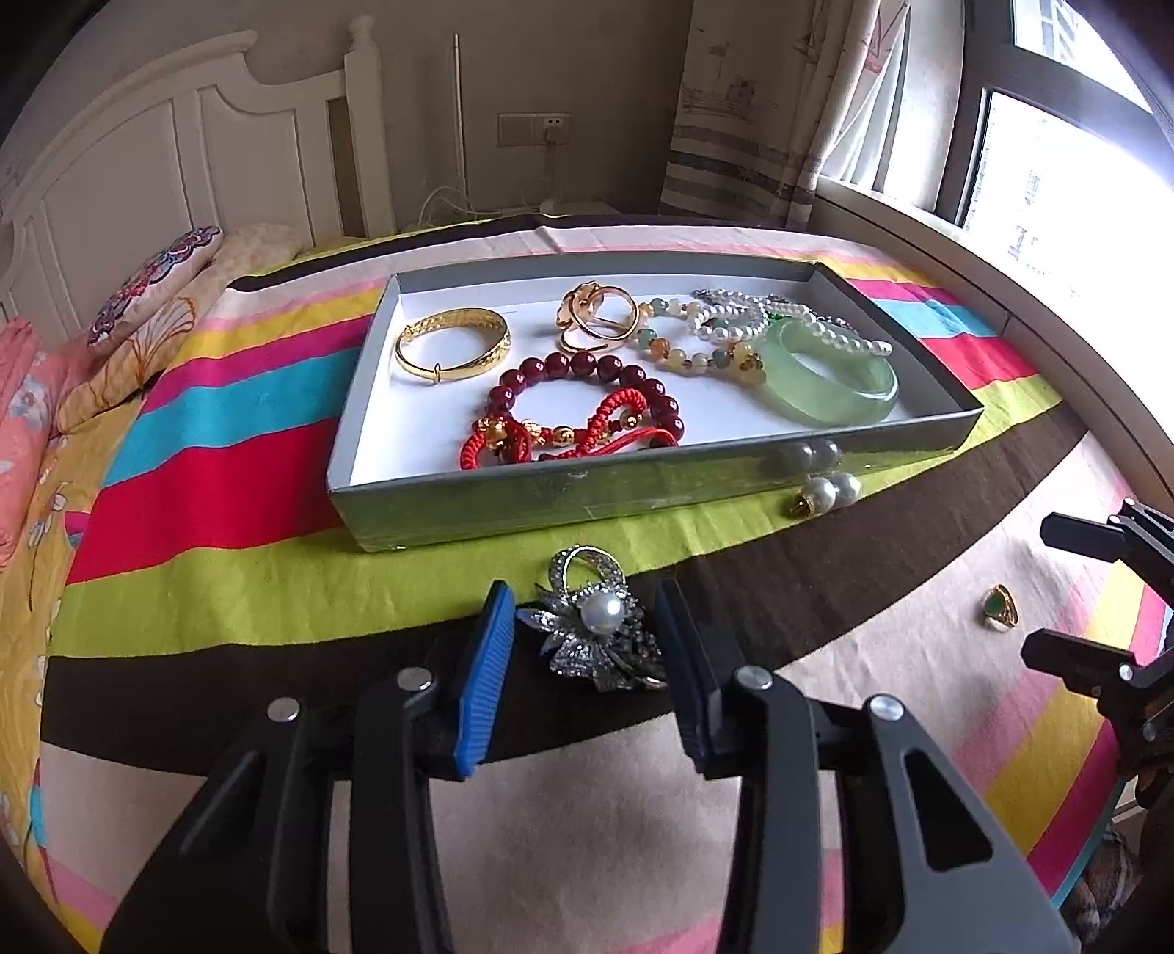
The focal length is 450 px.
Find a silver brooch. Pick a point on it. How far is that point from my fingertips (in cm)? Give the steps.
Where the fingertips would meet: pixel (584, 601), depth ≈ 13.1 cm
Silver brooch: pixel (596, 637), depth ≈ 11.7 cm
Ahead = object depth - fingertip depth = 11.7 - 13.1 = -1.4 cm
Right of the fingertips ≈ 0.3 cm
Down from the fingertips ≈ 0.7 cm
Total distance = √(ahead² + right² + down²) = √((-1.4)² + 0.3² + 0.7²) = 1.6 cm
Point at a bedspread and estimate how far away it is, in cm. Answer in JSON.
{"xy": [218, 591], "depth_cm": 12.0}
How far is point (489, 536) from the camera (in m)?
0.145
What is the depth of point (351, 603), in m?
0.126
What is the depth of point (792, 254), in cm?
37.1
